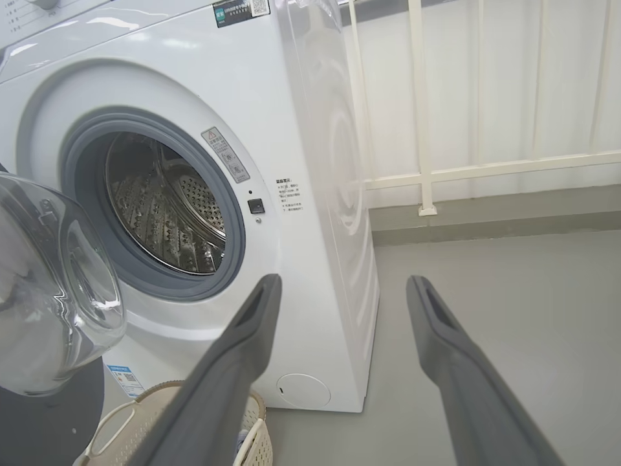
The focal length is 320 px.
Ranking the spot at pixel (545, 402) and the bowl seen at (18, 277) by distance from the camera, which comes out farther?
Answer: the spot at pixel (545, 402)
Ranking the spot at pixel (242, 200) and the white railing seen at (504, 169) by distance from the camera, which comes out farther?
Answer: the white railing seen at (504, 169)
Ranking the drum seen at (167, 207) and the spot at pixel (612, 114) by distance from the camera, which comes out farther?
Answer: the spot at pixel (612, 114)
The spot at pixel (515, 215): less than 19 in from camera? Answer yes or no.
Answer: no
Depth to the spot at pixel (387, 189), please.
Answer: ~142.5 cm
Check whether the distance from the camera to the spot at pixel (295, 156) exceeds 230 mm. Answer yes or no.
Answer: yes
